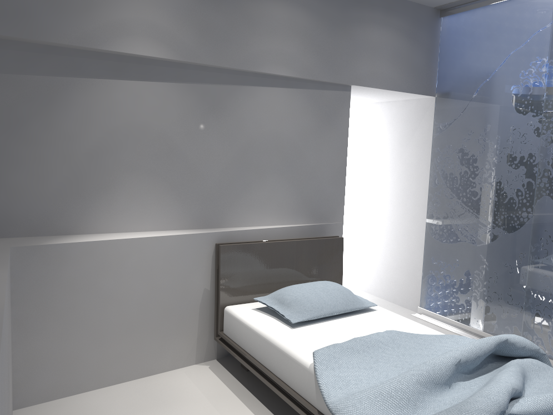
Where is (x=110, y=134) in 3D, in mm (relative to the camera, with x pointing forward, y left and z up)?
(3035, 1018, 446)

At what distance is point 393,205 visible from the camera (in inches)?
192

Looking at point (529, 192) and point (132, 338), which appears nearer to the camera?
point (132, 338)

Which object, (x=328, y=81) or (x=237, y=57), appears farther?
(x=328, y=81)

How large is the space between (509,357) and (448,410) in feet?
3.09

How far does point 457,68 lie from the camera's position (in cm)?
417

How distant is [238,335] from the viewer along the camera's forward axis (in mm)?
3085

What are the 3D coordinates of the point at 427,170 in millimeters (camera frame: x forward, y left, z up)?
(4499, -1383, 338)

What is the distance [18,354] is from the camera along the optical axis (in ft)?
8.73

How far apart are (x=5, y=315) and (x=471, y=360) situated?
6.37ft

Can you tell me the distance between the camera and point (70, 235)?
2.99 meters

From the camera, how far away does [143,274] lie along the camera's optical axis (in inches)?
120

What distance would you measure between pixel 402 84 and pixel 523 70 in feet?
3.04

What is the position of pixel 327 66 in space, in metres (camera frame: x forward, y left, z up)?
(3.73, -0.39, 1.07)

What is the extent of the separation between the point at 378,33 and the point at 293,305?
2.32m

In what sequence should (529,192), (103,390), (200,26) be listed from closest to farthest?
(103,390), (200,26), (529,192)

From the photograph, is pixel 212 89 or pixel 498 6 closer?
pixel 212 89

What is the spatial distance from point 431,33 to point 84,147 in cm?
305

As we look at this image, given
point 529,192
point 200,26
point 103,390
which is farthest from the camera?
point 529,192

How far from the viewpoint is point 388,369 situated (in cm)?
233

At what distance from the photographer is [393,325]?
302 cm

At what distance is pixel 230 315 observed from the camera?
3.17 meters

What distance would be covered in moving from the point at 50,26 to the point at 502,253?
137 inches
